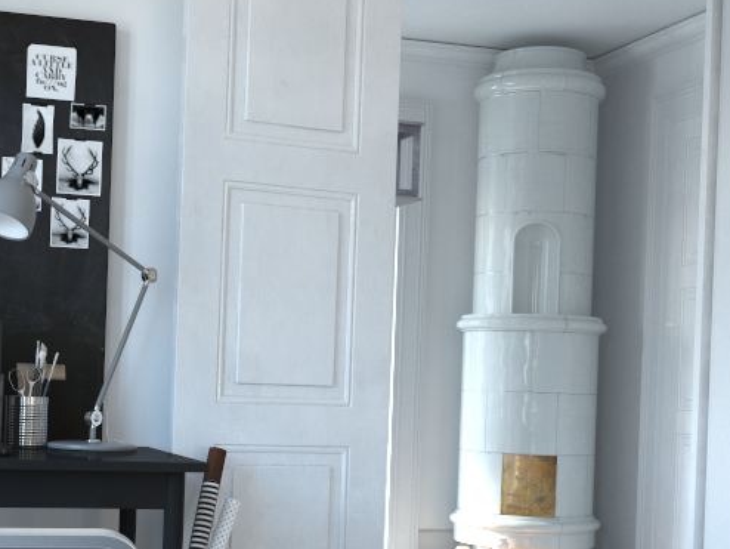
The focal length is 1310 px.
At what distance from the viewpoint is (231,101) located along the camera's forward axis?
3.60 m

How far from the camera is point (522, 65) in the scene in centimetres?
705

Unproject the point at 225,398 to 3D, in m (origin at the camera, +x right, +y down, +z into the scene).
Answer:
(-0.38, 0.34, 3.53)

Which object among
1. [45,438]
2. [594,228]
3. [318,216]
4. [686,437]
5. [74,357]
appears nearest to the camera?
[45,438]

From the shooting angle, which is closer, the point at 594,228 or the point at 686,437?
the point at 686,437

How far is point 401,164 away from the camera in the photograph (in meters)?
5.43

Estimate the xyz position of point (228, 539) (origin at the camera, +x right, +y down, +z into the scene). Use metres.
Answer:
(-0.34, 0.67, 3.26)

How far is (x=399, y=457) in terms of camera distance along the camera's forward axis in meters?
7.08

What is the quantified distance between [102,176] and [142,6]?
0.51m

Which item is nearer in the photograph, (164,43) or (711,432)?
(164,43)

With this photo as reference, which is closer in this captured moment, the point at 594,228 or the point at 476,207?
the point at 476,207

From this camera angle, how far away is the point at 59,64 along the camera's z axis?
11.6ft

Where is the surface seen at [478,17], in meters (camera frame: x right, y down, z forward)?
(0.55, -1.28, 6.80)

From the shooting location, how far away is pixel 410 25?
6967 millimetres

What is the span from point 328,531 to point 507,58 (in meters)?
4.03

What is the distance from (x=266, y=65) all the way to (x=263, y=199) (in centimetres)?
36

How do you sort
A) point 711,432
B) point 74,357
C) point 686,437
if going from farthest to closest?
point 686,437
point 711,432
point 74,357

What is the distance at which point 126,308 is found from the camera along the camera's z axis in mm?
3605

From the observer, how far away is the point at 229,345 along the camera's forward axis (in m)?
3.56

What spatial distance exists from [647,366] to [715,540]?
8.40 feet

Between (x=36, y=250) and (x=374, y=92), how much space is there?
1072 millimetres

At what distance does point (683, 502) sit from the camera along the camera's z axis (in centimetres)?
660

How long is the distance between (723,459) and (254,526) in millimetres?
1724
